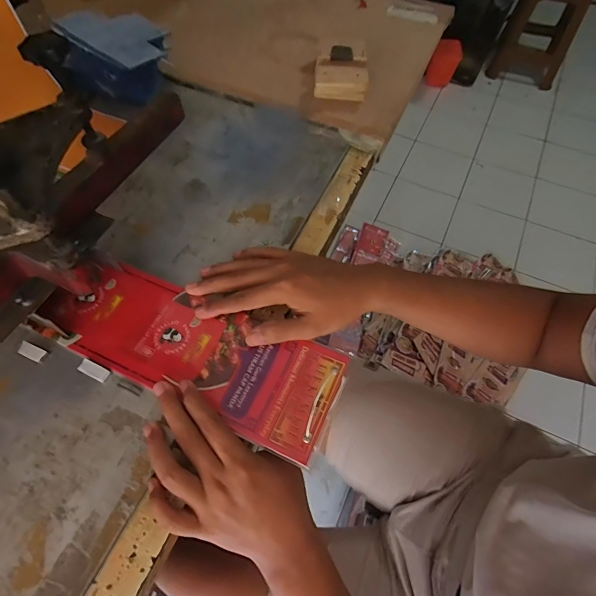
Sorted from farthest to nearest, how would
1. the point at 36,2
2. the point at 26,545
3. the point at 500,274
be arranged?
the point at 500,274, the point at 36,2, the point at 26,545

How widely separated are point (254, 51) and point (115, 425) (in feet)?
2.161

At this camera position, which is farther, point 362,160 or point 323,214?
point 362,160

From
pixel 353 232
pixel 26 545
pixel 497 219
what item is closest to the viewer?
pixel 26 545

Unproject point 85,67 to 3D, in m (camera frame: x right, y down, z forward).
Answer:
(-0.300, -0.326, 0.525)

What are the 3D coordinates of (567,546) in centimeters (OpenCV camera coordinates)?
(20.7, 19.1, 28.6)

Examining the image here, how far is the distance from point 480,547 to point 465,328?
217mm

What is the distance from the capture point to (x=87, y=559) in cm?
28.3

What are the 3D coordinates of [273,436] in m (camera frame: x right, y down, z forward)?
(-0.021, 0.121, 0.325)

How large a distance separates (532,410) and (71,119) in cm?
142.8

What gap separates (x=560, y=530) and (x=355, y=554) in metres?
0.293

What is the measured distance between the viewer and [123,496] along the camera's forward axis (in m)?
0.304

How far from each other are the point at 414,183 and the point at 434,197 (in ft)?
0.439

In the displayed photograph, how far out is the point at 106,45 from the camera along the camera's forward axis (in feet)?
1.675

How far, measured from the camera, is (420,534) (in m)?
0.450

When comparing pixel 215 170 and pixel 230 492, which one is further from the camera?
pixel 215 170

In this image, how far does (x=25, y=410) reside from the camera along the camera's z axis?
0.340 metres

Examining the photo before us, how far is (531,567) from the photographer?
0.310 metres

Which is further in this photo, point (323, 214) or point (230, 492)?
point (323, 214)

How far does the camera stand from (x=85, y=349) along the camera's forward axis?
0.364 meters

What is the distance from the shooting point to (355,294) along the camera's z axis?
371mm

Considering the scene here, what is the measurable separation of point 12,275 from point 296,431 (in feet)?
0.952

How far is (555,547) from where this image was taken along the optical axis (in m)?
0.298
